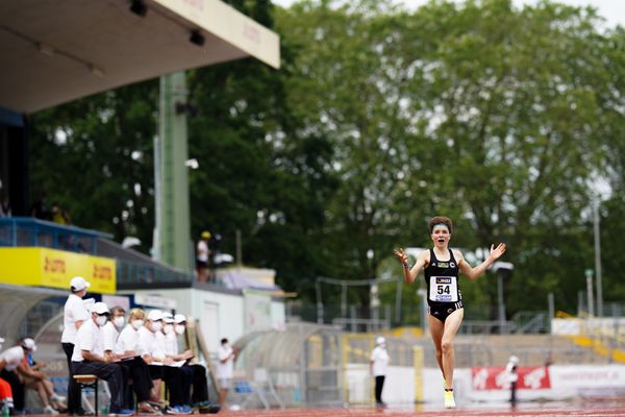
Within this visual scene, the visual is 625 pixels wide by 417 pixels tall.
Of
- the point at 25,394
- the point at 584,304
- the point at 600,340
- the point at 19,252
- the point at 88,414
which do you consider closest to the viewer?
the point at 88,414

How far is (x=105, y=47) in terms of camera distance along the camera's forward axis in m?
38.7

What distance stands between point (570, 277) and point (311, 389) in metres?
37.4

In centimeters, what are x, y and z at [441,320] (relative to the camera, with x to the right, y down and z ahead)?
(150, 131, 1636)

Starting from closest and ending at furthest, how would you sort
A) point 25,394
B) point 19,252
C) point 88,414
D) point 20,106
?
point 88,414 < point 25,394 < point 19,252 < point 20,106

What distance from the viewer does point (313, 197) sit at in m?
62.7

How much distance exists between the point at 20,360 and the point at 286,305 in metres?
33.9

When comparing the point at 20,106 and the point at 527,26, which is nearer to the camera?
the point at 20,106

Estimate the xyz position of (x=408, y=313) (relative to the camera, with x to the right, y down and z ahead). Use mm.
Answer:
(4889, 5312, 71188)

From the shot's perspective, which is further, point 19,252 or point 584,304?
point 584,304

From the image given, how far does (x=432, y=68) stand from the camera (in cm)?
6775

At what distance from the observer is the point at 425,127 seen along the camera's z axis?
2655 inches

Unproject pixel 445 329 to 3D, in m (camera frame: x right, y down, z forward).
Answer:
(1.53, 1.40, 16.14)

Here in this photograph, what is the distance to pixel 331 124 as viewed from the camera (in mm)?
68438

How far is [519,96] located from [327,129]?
368 inches

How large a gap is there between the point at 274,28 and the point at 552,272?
1970 centimetres

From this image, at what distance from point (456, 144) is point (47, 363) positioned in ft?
142

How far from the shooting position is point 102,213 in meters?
57.8

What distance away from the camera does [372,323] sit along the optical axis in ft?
202

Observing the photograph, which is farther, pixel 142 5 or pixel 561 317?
pixel 561 317

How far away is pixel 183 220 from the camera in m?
47.2

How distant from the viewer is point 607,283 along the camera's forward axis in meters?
71.2

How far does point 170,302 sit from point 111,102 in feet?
107
